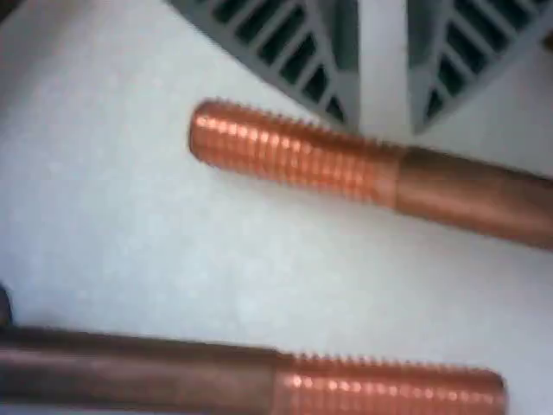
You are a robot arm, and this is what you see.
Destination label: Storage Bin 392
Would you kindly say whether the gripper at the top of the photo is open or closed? The gripper appears to be open, with a gap between its two fingers.
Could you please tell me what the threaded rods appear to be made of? They appear to be made of copper or a copper-coated metal.
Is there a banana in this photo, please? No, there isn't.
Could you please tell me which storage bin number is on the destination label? Bin 392.
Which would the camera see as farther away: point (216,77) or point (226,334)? Point (226,334) is farther.
